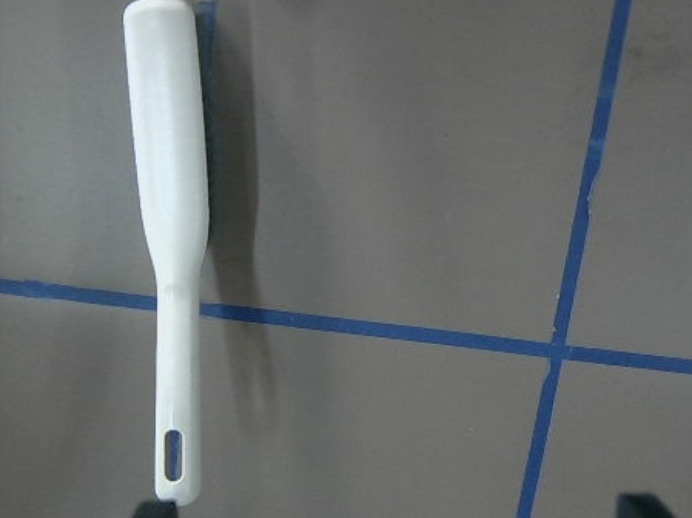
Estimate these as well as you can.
If I'm looking through this camera, how far away is the point at (416, 392) in mm? Write numbers in words. Four hundred seventy-two millimetres.
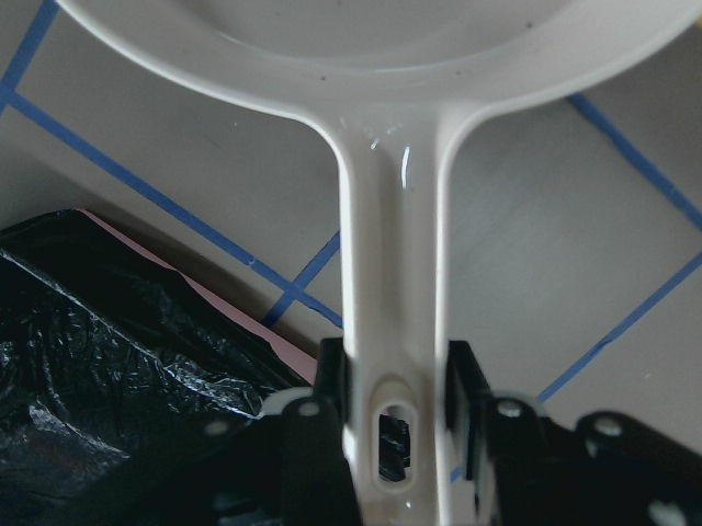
If I'm looking through this camera, how far away is the point at (229, 194) in mm? Write numbers in words. Three hundred sixty millimetres.
